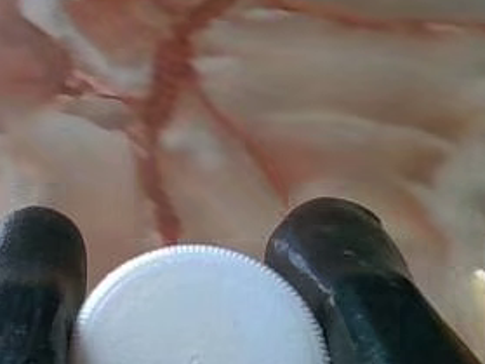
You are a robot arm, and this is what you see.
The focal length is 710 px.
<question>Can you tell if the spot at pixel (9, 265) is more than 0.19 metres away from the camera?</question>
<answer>no</answer>
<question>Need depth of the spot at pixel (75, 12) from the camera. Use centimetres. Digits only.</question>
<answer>27.4</answer>
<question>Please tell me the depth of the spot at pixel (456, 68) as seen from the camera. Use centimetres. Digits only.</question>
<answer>27.5</answer>
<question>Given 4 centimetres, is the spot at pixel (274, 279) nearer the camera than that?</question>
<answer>no</answer>
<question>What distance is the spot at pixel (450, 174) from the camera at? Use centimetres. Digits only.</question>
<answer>24.9</answer>
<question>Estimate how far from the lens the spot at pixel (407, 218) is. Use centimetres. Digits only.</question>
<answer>23.8</answer>
